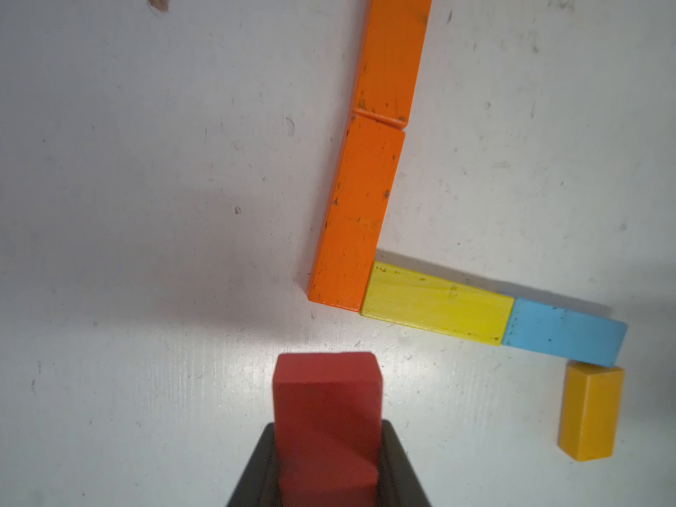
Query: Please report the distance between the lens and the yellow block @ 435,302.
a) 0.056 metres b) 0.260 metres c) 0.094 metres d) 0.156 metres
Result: d
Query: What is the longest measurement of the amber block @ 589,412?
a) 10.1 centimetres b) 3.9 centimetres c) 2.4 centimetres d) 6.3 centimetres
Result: d
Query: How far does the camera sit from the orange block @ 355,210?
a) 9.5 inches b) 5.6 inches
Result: b
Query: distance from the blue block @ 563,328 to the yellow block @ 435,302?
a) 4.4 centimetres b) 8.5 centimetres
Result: b
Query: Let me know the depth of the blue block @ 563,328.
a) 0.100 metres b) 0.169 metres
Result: b
